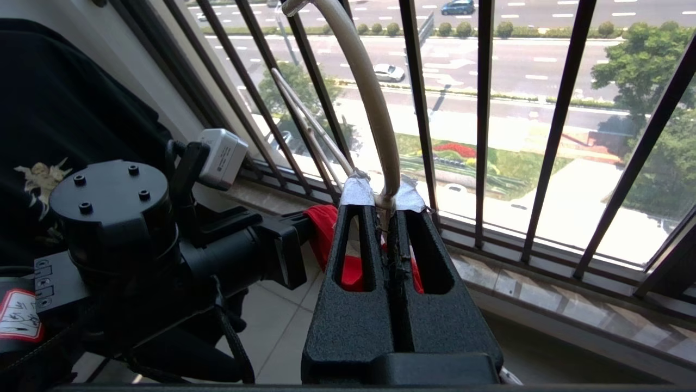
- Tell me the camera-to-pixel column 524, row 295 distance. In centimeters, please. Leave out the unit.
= 96.1
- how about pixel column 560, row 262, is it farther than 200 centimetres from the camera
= no
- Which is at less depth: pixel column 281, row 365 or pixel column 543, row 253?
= pixel column 543, row 253
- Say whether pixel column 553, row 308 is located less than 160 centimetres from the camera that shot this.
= yes
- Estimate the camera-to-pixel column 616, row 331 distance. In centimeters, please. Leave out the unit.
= 85.1
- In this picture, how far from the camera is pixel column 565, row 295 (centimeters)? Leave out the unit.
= 92.7
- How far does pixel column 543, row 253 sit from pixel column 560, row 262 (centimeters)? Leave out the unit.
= 4.6
